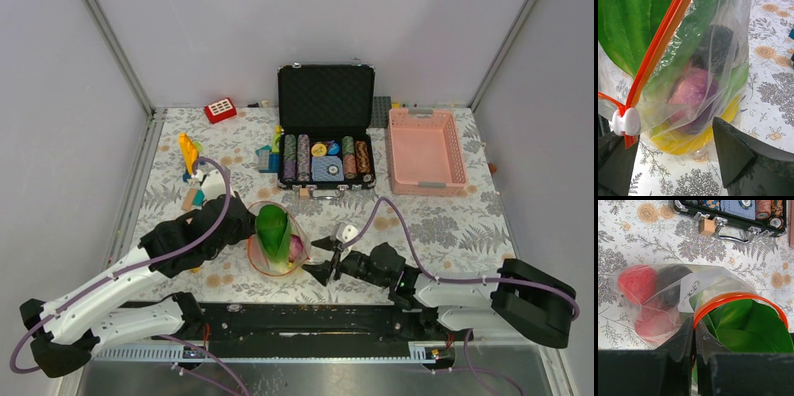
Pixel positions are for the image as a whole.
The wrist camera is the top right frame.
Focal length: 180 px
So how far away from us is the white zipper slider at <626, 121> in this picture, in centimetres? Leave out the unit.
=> 9.0
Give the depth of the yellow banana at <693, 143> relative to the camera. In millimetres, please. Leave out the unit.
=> 203
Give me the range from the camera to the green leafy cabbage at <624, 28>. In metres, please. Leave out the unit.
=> 0.109
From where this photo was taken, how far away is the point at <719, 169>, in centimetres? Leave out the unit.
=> 24.3
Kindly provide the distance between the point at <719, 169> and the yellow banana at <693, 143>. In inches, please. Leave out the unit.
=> 2.7
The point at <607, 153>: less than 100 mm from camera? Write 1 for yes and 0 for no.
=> 1
